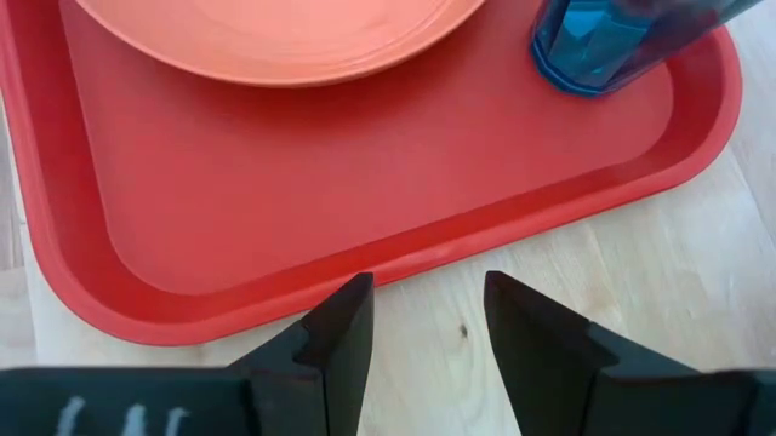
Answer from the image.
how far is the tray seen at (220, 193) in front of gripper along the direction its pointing 89 mm
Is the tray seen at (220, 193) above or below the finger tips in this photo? above
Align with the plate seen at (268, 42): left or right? left
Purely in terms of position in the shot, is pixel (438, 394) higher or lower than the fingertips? lower
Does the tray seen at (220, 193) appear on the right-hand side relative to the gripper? no
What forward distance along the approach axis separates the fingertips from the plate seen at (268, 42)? 122 mm
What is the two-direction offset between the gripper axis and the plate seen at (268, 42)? left by 73 mm, up by 71 mm
